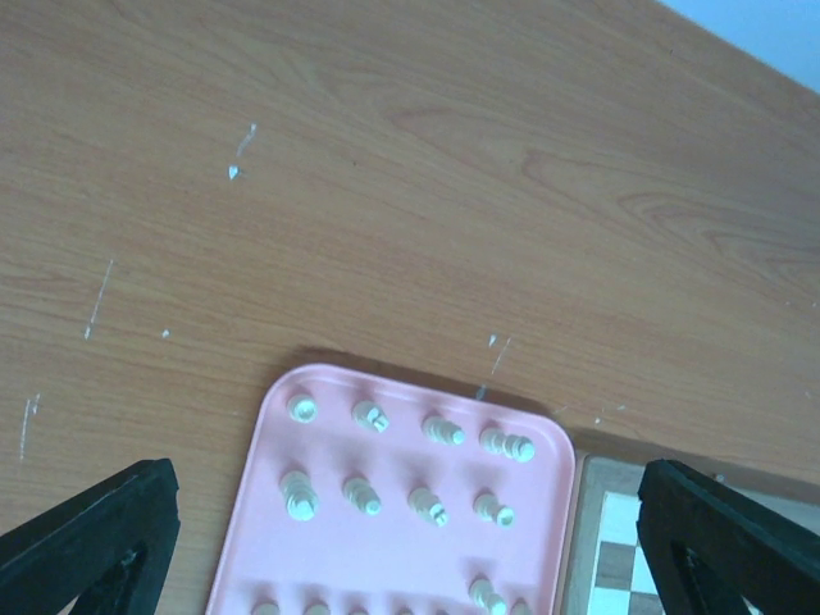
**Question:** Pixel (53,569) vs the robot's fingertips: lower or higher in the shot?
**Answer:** Pixel (53,569) is lower in the shot.

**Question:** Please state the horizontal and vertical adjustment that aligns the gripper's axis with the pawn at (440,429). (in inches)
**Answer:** You'd move 0.8in right and 4.9in down.

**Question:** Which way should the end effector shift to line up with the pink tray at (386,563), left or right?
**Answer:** Left for the pink tray at (386,563).

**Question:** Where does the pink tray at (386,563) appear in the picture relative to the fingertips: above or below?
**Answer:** In the picture, the pink tray at (386,563) is below the fingertips.

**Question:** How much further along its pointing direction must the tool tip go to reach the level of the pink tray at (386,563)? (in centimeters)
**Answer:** Approximately 14.7cm.

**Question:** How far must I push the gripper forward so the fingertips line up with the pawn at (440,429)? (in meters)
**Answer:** Estimated 0.178m.

